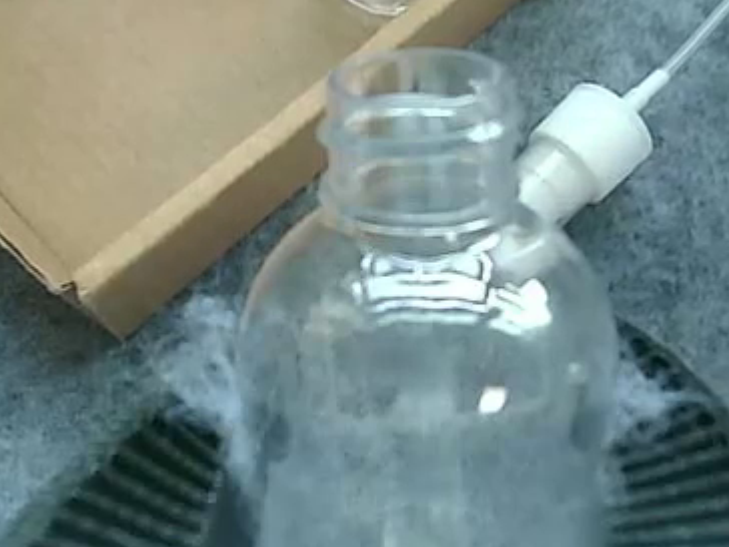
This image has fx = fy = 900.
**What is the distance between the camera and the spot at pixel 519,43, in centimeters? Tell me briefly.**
Along the camera's viewing axis, the spot at pixel 519,43 is 22.8 cm out.

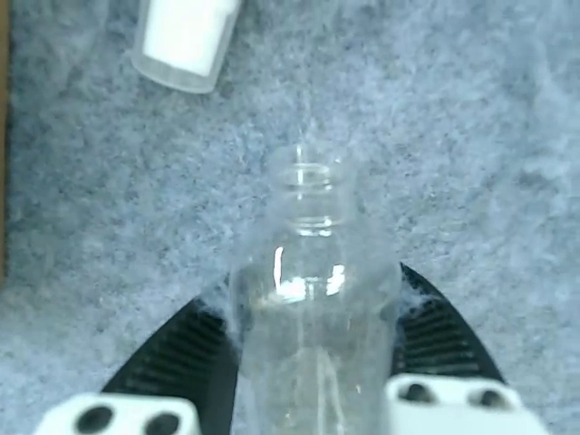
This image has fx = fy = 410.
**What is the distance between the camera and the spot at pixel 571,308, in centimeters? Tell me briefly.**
Along the camera's viewing axis, the spot at pixel 571,308 is 12.4 cm out.

